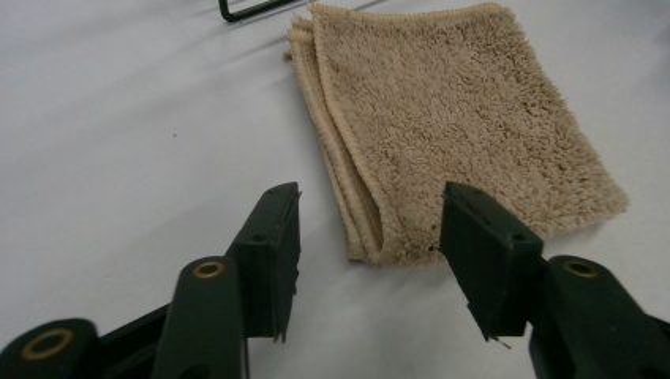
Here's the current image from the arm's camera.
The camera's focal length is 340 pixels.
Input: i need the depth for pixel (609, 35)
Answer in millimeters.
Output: Approximately 242 mm.
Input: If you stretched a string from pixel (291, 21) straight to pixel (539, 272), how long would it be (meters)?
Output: Best guess: 0.175 m.
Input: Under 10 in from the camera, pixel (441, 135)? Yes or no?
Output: Yes.
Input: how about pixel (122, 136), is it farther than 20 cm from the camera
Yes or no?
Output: No.
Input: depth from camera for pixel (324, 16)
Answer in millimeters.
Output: Estimated at 166 mm.
